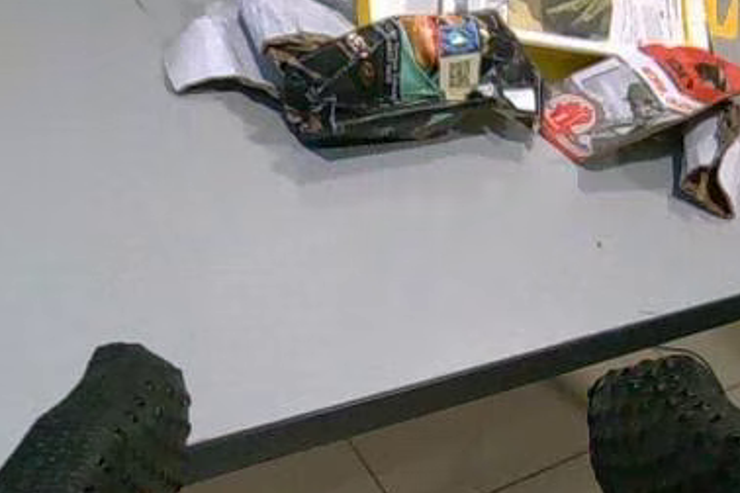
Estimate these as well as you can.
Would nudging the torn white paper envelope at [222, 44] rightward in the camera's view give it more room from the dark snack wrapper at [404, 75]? no
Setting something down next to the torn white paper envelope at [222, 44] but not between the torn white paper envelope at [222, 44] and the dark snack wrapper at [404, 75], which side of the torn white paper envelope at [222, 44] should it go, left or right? left
